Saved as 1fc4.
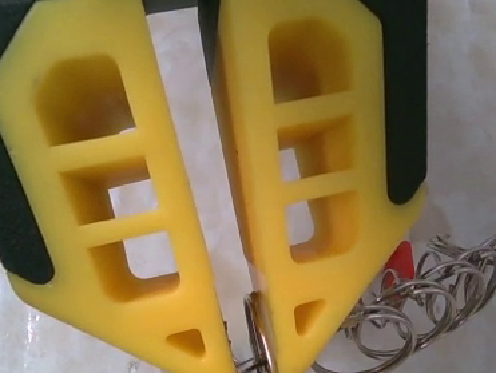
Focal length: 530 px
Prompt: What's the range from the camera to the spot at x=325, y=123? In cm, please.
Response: ~7.6 centimeters

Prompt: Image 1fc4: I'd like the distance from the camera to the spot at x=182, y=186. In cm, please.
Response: ~7.2 centimeters

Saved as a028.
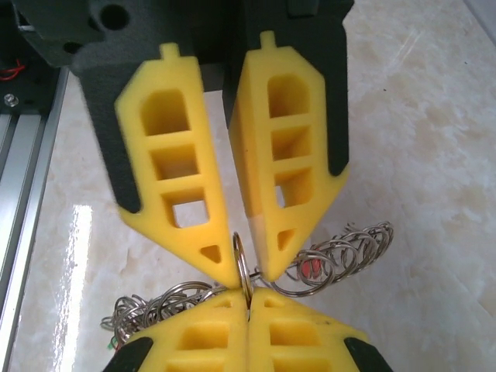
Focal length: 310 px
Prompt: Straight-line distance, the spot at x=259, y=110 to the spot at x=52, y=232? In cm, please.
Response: ~28.7 centimeters

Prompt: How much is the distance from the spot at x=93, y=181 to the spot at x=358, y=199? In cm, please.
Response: ~29.3 centimeters

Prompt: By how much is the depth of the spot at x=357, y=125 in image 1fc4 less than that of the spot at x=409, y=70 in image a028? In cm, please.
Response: 40.9 centimeters

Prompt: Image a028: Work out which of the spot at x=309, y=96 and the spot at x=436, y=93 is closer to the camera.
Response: the spot at x=309, y=96

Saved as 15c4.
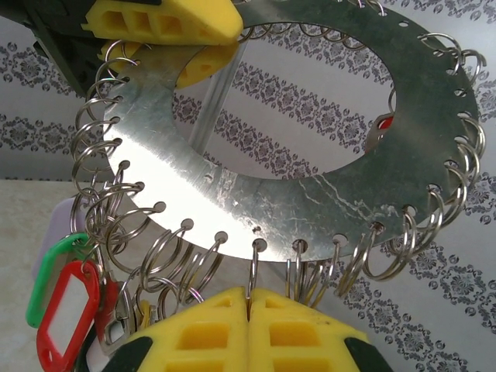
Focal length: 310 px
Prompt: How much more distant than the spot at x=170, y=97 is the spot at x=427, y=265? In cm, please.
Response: ~39.7 centimeters

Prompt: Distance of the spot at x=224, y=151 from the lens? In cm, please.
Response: ~84.7 centimeters

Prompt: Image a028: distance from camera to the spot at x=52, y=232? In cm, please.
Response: ~28.5 centimeters

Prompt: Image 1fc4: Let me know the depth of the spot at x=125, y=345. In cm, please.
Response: ~7.8 centimeters

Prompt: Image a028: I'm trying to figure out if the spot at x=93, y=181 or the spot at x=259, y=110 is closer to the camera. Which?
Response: the spot at x=259, y=110

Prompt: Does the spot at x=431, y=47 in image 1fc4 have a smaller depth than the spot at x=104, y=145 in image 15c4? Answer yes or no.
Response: no

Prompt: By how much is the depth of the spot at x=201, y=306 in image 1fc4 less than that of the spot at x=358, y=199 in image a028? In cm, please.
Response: 27.7 centimeters

